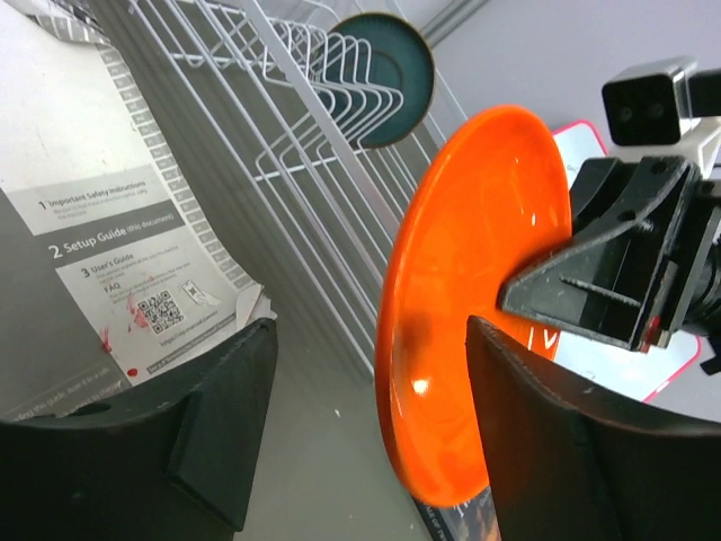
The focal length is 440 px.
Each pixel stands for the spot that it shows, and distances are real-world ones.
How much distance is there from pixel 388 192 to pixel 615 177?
11.70 inches

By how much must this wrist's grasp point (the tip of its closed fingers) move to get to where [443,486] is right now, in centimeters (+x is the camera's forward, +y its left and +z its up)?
(0.6, -2.6, -5.7)

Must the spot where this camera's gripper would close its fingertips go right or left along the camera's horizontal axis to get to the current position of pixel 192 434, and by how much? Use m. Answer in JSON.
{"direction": "left", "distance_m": 0.033}

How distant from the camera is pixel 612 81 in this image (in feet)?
0.83

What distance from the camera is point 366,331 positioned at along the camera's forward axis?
39.2cm

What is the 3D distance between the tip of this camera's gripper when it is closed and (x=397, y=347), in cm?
1.3

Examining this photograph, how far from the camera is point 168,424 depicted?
0.07 m

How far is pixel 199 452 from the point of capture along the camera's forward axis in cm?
8.5

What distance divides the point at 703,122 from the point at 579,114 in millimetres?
521

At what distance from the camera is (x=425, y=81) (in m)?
0.46

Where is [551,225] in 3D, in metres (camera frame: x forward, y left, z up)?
(0.206, -0.087, 0.021)

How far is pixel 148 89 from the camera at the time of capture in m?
0.32

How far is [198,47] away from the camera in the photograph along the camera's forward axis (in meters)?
0.34

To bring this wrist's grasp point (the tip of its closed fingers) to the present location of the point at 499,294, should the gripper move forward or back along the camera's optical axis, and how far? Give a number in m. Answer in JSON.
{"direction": "forward", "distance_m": 0.050}

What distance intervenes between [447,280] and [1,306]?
0.20 meters

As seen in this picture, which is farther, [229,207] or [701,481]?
[229,207]

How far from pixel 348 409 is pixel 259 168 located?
8.21 inches

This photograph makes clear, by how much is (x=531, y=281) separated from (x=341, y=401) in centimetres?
19.2

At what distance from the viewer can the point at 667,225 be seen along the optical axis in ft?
0.71

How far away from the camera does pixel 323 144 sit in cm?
46.4

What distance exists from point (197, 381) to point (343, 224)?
33.2cm

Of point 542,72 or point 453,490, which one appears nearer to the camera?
point 453,490

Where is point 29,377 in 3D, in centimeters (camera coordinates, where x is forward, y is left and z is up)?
(19.2, 14.9, -4.7)

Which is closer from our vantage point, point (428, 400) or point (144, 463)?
point (144, 463)

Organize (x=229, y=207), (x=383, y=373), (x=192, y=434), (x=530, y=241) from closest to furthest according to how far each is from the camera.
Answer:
(x=192, y=434) → (x=383, y=373) → (x=530, y=241) → (x=229, y=207)

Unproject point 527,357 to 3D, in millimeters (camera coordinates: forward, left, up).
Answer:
(104, -38, -20)

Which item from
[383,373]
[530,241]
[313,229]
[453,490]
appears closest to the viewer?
[383,373]
